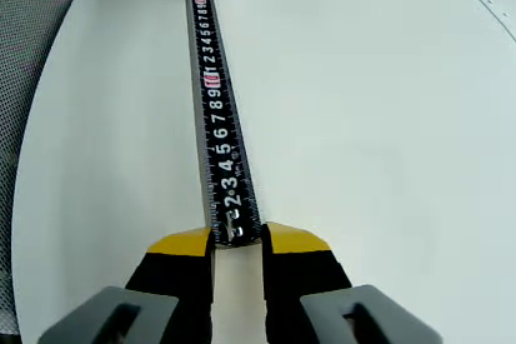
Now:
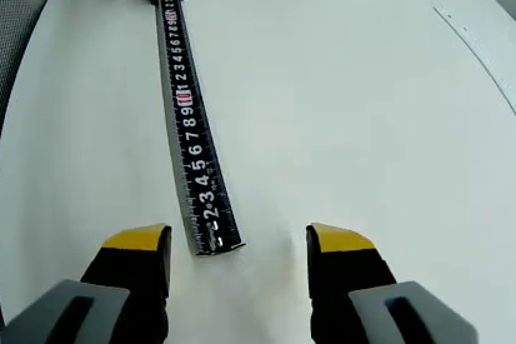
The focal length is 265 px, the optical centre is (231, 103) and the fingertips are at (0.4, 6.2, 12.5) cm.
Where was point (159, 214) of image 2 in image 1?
[180, 200]
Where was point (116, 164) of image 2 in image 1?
[140, 147]
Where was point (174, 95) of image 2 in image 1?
[201, 76]
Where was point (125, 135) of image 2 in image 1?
[151, 117]
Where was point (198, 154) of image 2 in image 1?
[223, 137]
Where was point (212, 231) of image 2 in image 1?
[231, 220]
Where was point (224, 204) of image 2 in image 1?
[247, 191]
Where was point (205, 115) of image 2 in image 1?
[233, 99]
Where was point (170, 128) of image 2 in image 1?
[197, 109]
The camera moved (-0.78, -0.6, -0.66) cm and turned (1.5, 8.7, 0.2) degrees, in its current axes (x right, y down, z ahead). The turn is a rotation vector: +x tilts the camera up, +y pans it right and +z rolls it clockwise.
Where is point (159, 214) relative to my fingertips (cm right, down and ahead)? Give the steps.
Match in image 1: (180, 200)
Lens distortion: too large to triangulate
Depth by eye: about 14.3 cm
Right of the camera: about -4.3 cm
Down from the camera: about 6.6 cm
Offset = (right, down, depth) - fingertips = (-4.3, 6.6, 14.3) - (0.4, 6.2, 12.5) = (-4.7, 0.4, 1.8) cm
Between the fingers? no
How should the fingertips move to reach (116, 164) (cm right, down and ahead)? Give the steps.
Match in image 1: (140, 147)
Lens distortion: too large to triangulate
Depth by eye: about 15.9 cm
Right of the camera: about -7.5 cm
Down from the camera: about 4.0 cm
Offset = (right, down, depth) - fingertips = (-7.5, 4.0, 15.9) - (0.4, 6.2, 12.5) = (-7.9, -2.2, 3.4) cm
Between the fingers? no
